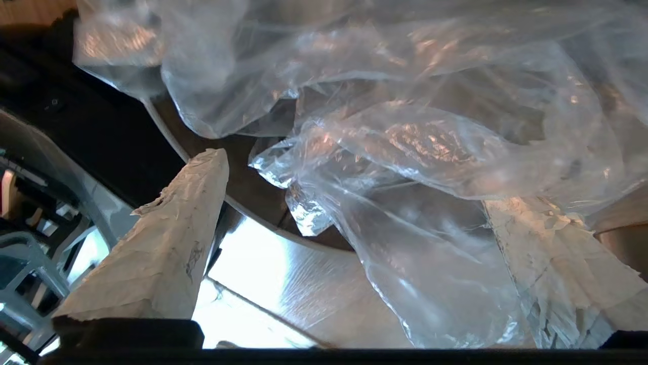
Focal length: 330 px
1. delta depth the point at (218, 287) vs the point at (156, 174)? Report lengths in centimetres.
56.6 centimeters
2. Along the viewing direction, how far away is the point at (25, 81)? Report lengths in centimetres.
36.1 centimeters
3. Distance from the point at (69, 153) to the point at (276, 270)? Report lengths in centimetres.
60.2 centimeters
